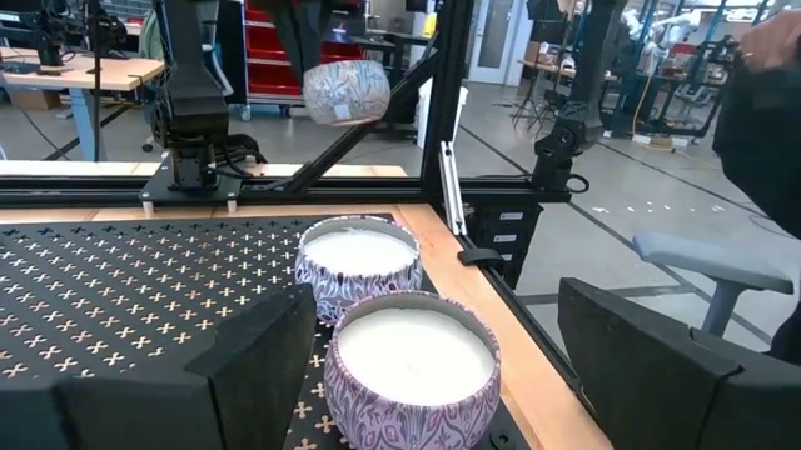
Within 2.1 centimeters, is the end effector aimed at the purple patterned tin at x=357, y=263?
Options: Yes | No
No
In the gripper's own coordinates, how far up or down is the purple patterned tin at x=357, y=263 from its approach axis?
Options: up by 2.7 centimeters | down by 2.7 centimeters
down by 2.7 centimeters
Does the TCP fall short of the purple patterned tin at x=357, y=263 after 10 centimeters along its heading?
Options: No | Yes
No
